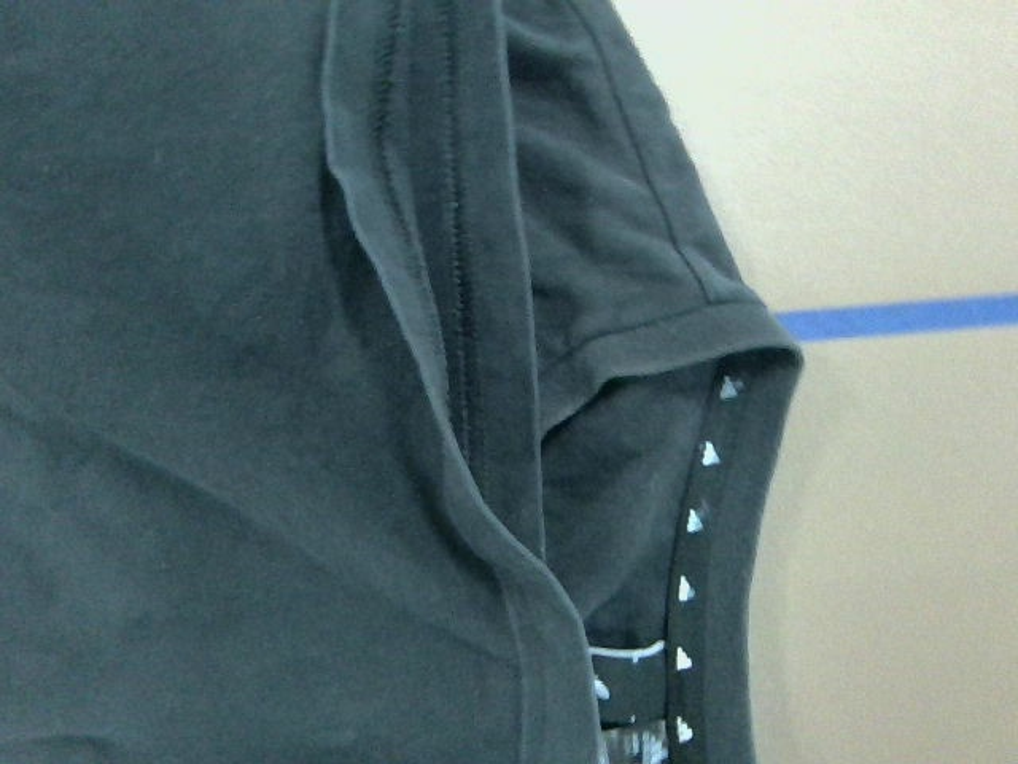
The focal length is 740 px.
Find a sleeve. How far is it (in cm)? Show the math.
Location: (670, 370)
Opposite edges: (539, 388), (801, 368)
Size in pixels = sqrt((801 - 539)^2 + (388 - 368)^2) = 263 px
Physical size: about 7.4 cm
Distance from the camera = focal length * physical size / size in pixels = 740 * 7.4 / 263 = 20.8 cm
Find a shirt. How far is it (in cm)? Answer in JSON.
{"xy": [398, 373], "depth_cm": 19.1}
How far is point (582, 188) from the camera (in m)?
0.206
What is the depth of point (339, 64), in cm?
20.3
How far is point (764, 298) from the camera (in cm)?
22.7
